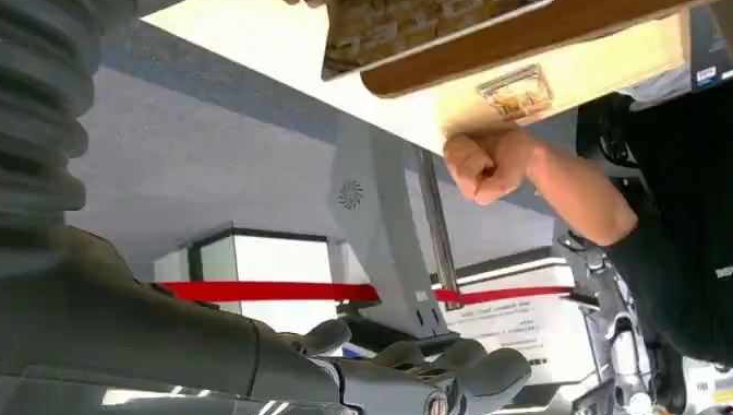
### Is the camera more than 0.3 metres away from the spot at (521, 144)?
Yep.

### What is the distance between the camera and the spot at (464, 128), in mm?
545 millimetres.

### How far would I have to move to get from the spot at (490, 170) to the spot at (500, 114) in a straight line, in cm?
6.4 centimetres.

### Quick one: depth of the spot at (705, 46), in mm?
412 millimetres.

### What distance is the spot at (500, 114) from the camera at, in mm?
512 millimetres.

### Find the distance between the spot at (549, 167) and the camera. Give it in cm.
58.3 centimetres.

